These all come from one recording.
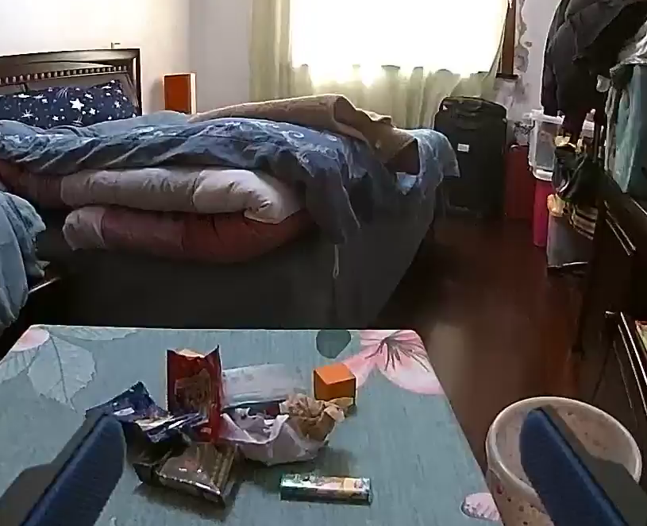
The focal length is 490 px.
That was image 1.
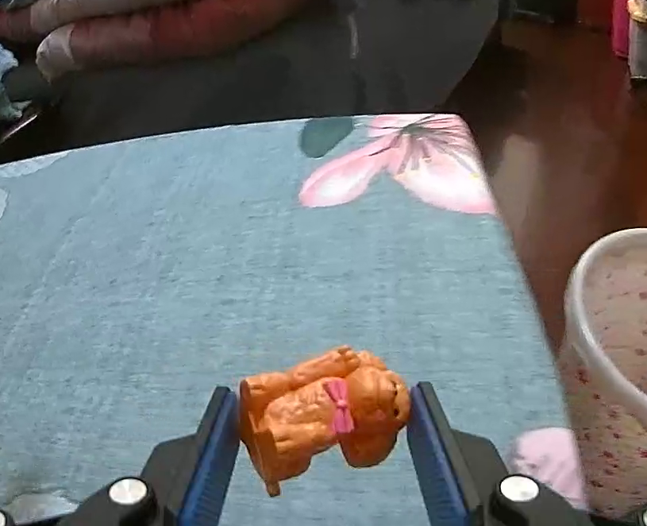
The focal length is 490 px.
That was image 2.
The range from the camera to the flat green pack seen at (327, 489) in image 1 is 38.2 cm.
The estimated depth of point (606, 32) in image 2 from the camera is 210.8 cm.
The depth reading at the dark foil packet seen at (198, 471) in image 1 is 38.0 cm.
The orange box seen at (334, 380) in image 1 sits 49.4 cm from the camera.
